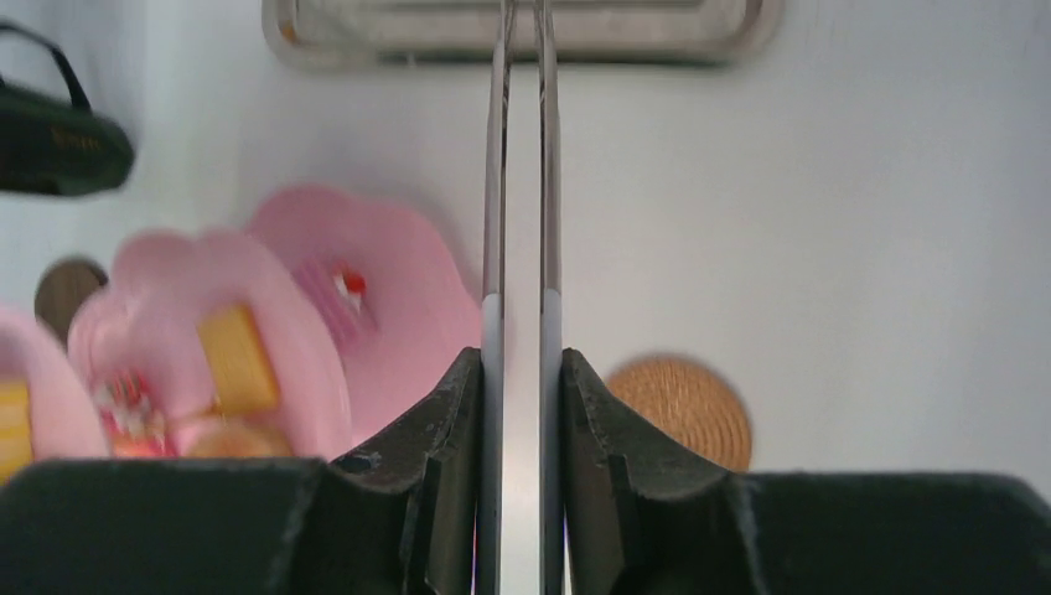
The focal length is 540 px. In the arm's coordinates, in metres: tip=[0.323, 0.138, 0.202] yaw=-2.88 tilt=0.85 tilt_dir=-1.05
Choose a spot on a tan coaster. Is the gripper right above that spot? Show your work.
Tan coaster: at (666, 387)
Going straight down, the gripper lands at: (613, 301)
Offset right in the picture: about 0.034 m
Offset up in the picture: about -0.052 m
Picture right, in the arm's axes = (cos(yaw), sin(yaw)) = (cos(-2.88), sin(-2.88)) = (-0.966, -0.259)
Picture up, in the arm's axes = (-sin(yaw), cos(yaw)) = (0.259, -0.966)
Move = offset right * picture right + offset up * picture up = 0.034 * (-0.966, -0.259) + (-0.052) * (0.259, -0.966) = (-0.046, 0.041) m
Goal = tip + move = (0.323, 0.138) + (-0.046, 0.041) = (0.277, 0.179) m
Distance to move = sqrt((-0.046)^2 + 0.041^2) = 0.062 m
Lined up (within 0.02 m)? 0.062 >= 0.02, so no
